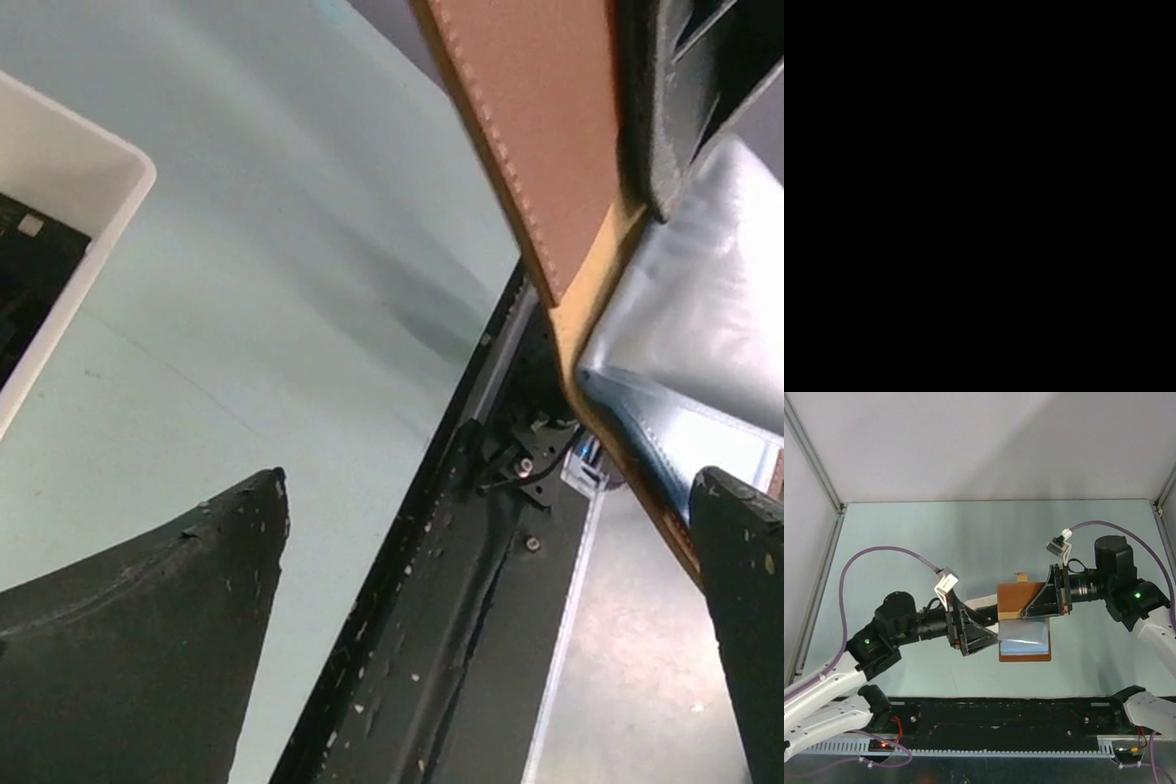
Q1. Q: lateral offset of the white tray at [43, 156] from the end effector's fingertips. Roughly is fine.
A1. 23 centimetres to the left

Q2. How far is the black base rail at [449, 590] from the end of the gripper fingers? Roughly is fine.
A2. around 31 centimetres

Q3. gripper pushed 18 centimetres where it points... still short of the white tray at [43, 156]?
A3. yes

